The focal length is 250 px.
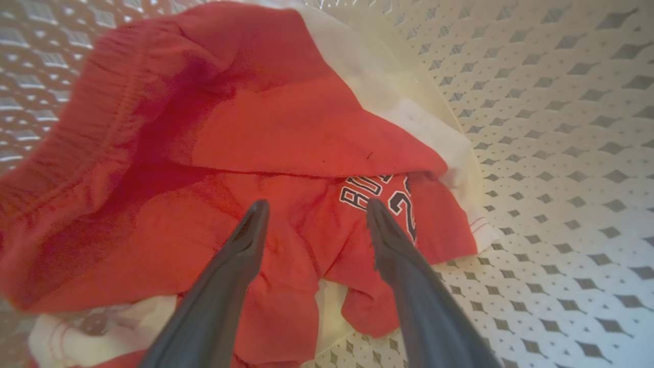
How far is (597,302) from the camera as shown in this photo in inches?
3.87

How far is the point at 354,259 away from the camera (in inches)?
5.54

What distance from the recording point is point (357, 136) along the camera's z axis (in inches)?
5.83

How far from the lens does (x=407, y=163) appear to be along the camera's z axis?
14.8 centimetres

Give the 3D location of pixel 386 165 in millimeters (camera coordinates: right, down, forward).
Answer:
(36, -6, 147)

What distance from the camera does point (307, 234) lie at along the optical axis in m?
0.148

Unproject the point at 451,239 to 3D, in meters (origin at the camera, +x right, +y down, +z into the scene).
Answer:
(0.076, 0.038, 0.150)

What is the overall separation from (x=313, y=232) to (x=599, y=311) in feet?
0.438

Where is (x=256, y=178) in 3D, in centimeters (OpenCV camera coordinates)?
(-3.8, 0.1, 13.9)

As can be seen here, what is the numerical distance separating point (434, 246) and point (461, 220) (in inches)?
0.89

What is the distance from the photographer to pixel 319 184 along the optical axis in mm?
148

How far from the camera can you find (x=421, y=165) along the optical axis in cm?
14.8

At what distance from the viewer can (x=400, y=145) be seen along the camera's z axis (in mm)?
150

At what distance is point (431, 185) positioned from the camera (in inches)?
6.04
